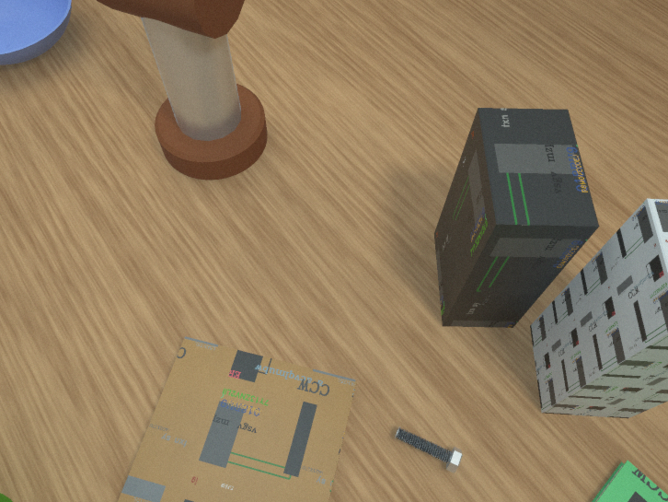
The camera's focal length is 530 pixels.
Operator: Give me the depth of the bowl at (x=10, y=20).
(a) 19.2 centimetres
(b) 10.6 centimetres
(c) 34.7 centimetres
(d) 63.0 centimetres
Robot: d
Operator: nearer the camera? the box at (x=623, y=321) or the bolt at (x=432, y=449)
(a) the box
(b) the bolt
Robot: a
Operator: How far away does the spot at pixel (x=650, y=496) sit from the point where this was shot?
(a) 38.0 centimetres
(b) 18.0 centimetres
Robot: a
Operator: From the camera, how far is the spot at pixel (x=176, y=225)?
(a) 49.7 centimetres
(b) 27.5 centimetres
Robot: a
Operator: What's the camera depth reading for the spot at pixel (x=68, y=84)?
(a) 37.1 centimetres
(b) 58.6 centimetres
(c) 92.4 centimetres
(d) 23.6 centimetres
Robot: b
Operator: Which has the larger depth value, the spot at pixel (x=222, y=348) or the spot at pixel (x=277, y=72)?
(a) the spot at pixel (x=222, y=348)
(b) the spot at pixel (x=277, y=72)
Robot: b
Operator: Give me the depth of the spot at pixel (x=615, y=413).
(a) 76.5 centimetres
(b) 274.4 centimetres
(c) 40.4 centimetres
(d) 144.8 centimetres
Robot: c
Operator: Camera distance of the spot at pixel (x=322, y=456)?
(a) 27.6 centimetres
(b) 19.7 centimetres
(c) 38.7 centimetres
(d) 54.3 centimetres
Robot: c
